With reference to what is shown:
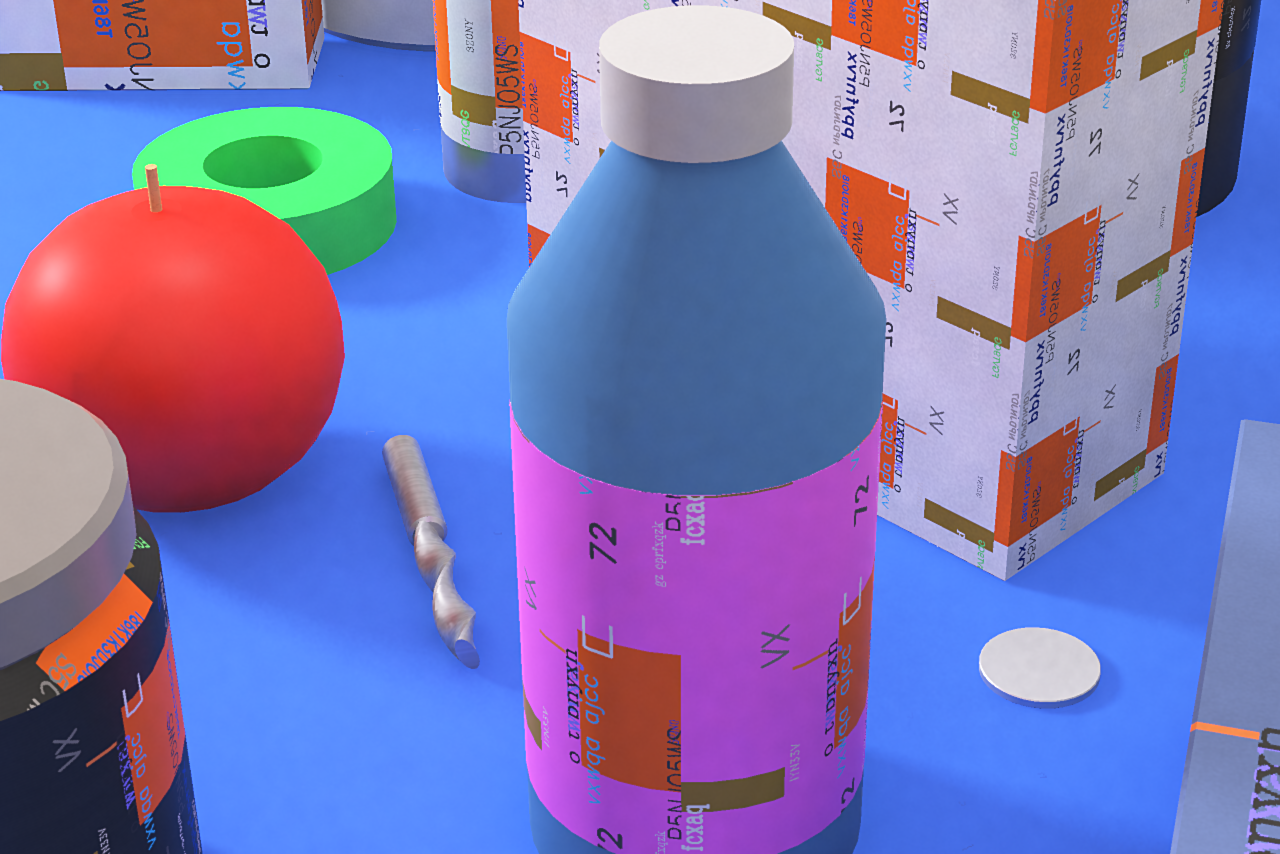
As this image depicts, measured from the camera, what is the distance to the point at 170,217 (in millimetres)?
514

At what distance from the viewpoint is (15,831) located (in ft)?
1.22

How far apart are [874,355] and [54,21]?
1.348ft

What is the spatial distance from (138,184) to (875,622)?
9.77 inches

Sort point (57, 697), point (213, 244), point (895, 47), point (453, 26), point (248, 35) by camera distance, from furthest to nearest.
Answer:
point (248, 35) > point (453, 26) > point (213, 244) > point (895, 47) > point (57, 697)

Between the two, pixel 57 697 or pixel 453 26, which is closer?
pixel 57 697

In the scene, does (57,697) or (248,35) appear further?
(248,35)

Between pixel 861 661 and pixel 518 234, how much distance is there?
0.26 metres

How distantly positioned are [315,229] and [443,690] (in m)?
0.18

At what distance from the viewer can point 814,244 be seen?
14.94 inches

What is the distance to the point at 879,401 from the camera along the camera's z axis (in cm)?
39.7

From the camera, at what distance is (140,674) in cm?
38.2

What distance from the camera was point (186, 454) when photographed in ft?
1.67

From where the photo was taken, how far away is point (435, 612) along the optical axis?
0.50 metres

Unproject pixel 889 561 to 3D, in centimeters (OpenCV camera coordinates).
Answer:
(5.4, 2.9, 52.3)

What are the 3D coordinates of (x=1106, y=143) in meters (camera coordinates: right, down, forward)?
(0.092, -0.056, 0.477)

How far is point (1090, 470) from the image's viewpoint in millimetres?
524

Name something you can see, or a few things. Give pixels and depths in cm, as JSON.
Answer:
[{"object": "bottle", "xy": [696, 468], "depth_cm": 37.7}]
